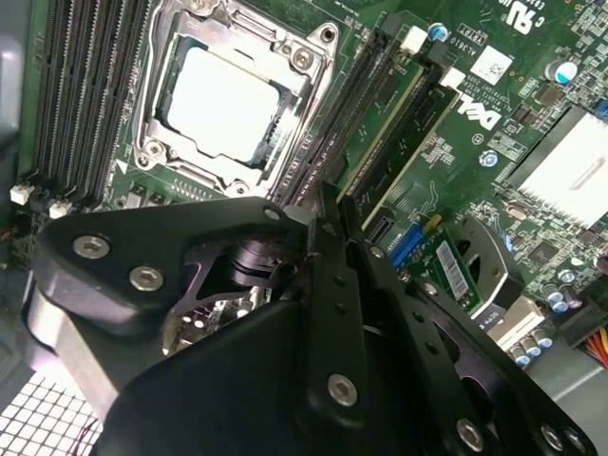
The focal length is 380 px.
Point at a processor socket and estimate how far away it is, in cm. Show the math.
Location: (237, 85)
Opposite edges: (146, 80), (311, 116)
Span in the image = sqrt((311 - 146)^2 + (116 - 80)^2) = 169 px
True span: about 7.6 cm
Distance = focal length * true span / span in the image = 380 * 7.6 / 169 = 17.1 cm
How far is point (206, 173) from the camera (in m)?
0.189
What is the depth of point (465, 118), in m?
0.169
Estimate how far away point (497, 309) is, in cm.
13.6
